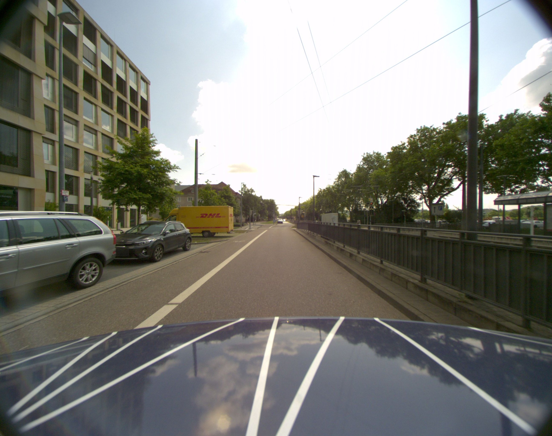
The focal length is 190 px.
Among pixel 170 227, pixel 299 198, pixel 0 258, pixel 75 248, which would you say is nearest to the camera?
pixel 0 258

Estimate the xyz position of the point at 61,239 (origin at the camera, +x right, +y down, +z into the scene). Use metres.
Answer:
(-4.57, 0.40, 4.10)

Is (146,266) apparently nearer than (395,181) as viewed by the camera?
Yes

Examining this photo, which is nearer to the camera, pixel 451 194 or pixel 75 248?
pixel 75 248

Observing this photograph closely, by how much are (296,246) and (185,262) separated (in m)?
6.30

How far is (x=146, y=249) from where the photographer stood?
684 cm

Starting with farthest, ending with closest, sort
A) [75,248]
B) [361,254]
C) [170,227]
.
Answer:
[170,227], [361,254], [75,248]

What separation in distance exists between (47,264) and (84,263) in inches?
43.2

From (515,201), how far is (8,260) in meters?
22.8

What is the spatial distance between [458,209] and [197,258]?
37374 mm

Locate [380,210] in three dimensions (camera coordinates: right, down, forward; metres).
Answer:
(26.48, -2.49, 49.87)

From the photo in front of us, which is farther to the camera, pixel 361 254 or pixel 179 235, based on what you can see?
pixel 179 235

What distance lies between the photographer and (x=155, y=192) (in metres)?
12.7

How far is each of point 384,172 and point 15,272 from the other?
44.7m

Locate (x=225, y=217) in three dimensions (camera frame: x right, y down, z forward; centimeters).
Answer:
(-453, -29, 1717)

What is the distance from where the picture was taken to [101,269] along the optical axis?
4.92m

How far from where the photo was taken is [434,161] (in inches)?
1041

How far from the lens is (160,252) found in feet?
24.6

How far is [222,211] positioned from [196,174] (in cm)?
929

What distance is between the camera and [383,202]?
159 ft

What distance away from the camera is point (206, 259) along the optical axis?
860 cm

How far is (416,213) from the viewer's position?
40.4m

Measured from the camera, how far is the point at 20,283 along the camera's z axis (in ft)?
11.1
